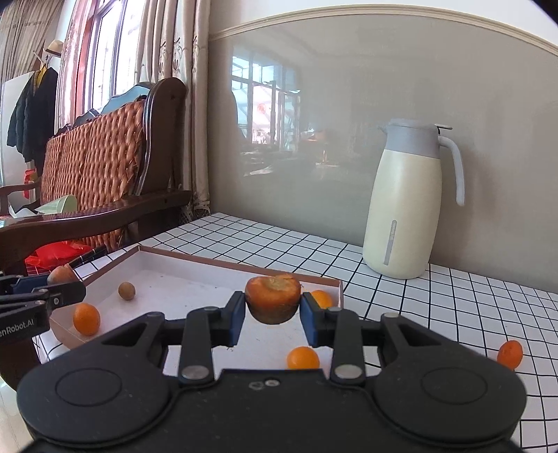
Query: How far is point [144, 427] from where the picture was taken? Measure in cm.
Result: 3.6
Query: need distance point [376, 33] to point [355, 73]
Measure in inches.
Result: 4.6
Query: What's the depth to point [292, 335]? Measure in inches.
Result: 11.6
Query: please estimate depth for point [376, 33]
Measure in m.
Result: 0.408
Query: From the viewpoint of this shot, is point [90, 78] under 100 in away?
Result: Yes.
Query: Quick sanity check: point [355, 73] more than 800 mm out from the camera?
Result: No.
